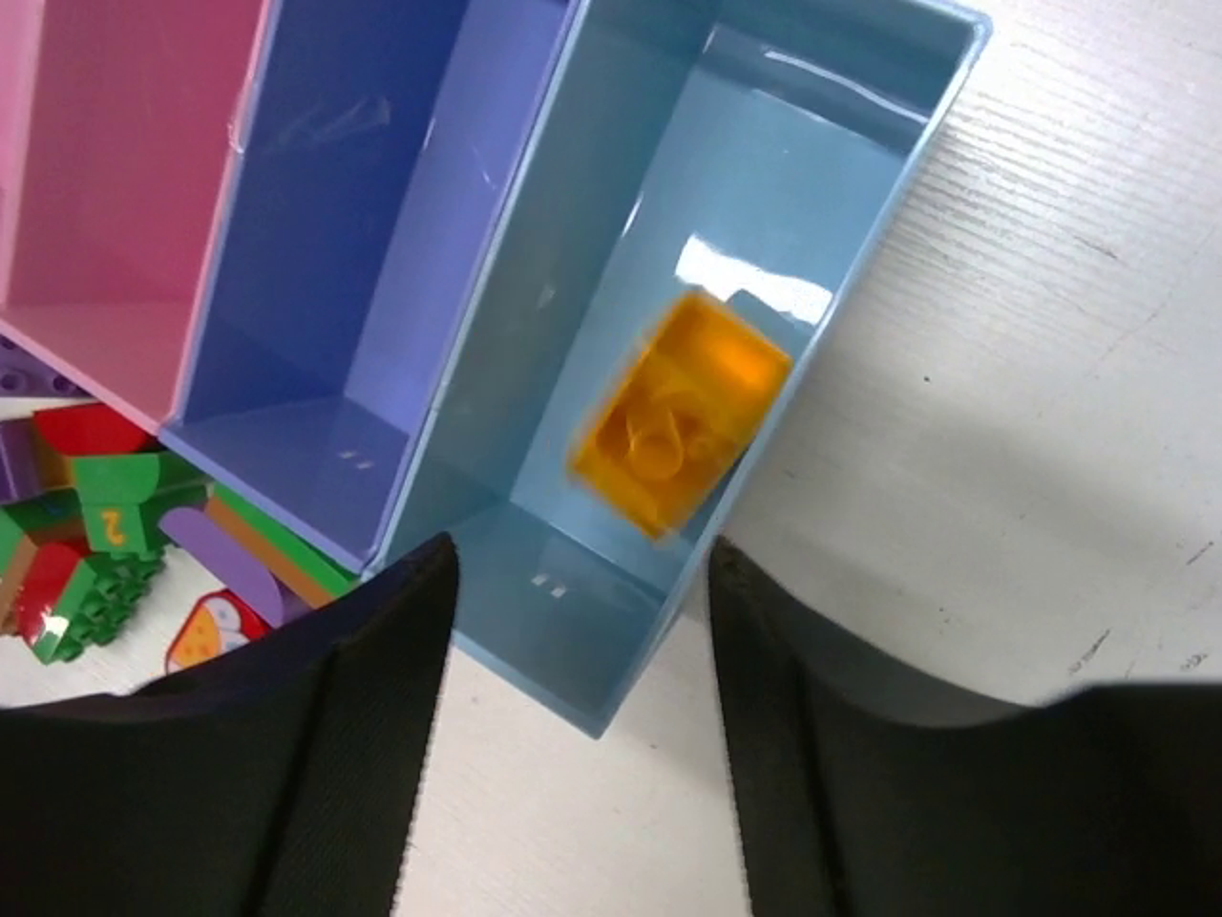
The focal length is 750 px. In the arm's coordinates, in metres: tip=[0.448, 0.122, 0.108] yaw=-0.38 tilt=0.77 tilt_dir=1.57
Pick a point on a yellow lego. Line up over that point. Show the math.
Yellow lego: at (690, 405)
Where the gripper would land: (641, 508)
Error right in the image ≈ 0.009 m
Error up in the image ≈ 0.025 m
Image right, in the arm's axes = (cos(yaw), sin(yaw)) = (cos(-0.38), sin(-0.38)) = (0.929, -0.371)
Image up, in the arm's axes = (-sin(yaw), cos(yaw)) = (0.371, 0.929)
Move = error right * image right + error up * image up = 0.009 * (0.929, -0.371) + 0.025 * (0.371, 0.929) = (0.018, 0.020) m
New position = tip + move = (0.448, 0.122) + (0.018, 0.020) = (0.466, 0.142) m
Distance to move = sqrt(0.018^2 + 0.020^2) = 0.027 m
Lined up before the move (within 0.02 m)? 0.027 >= 0.02, so no
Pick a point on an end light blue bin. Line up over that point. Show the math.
End light blue bin: at (728, 148)
Where the gripper would land: (641, 508)
Error right in the image ≈ 0.010 m
Error up in the image ≈ 0.094 m
Image right, in the arm's axes = (cos(yaw), sin(yaw)) = (cos(-0.38), sin(-0.38)) = (0.929, -0.371)
Image up, in the arm's axes = (-sin(yaw), cos(yaw)) = (0.371, 0.929)
Move = error right * image right + error up * image up = 0.010 * (0.929, -0.371) + 0.094 * (0.371, 0.929) = (0.044, 0.084) m
New position = tip + move = (0.448, 0.122) + (0.044, 0.084) = (0.492, 0.206) m
Distance to move = sqrt(0.044^2 + 0.084^2) = 0.095 m
Lined up before the move (within 0.02 m)? 0.095 >= 0.02, so no
